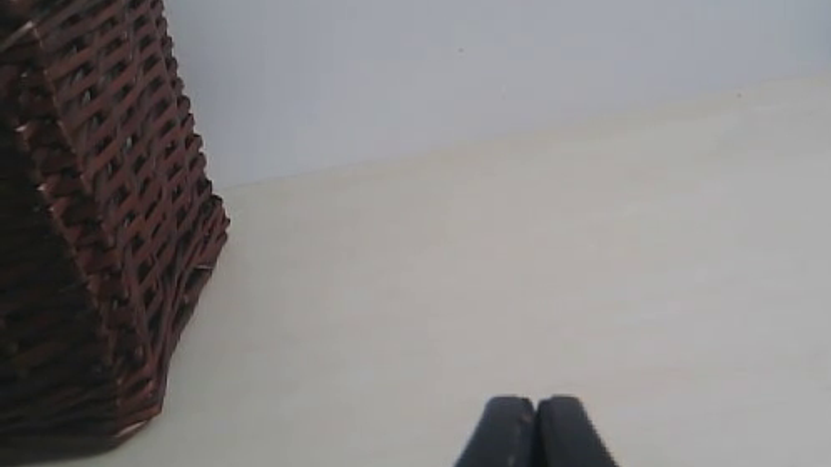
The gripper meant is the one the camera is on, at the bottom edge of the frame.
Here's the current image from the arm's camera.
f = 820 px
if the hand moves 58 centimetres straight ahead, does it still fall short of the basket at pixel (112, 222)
nope
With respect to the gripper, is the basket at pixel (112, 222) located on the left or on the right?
left
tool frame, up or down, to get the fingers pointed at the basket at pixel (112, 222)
down
